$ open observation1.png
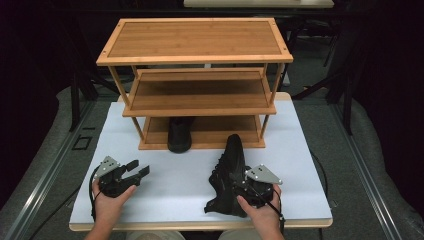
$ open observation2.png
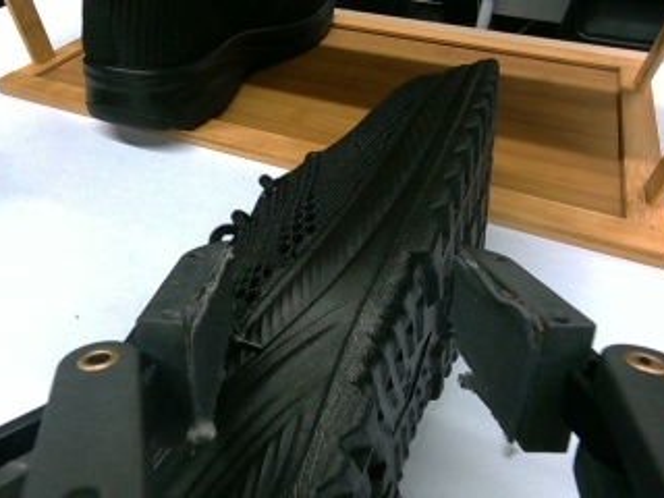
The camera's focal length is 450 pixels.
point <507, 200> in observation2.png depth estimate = 24.9 centimeters
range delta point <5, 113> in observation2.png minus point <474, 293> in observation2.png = 23.2 centimeters
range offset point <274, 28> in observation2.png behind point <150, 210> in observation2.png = 8.9 centimeters
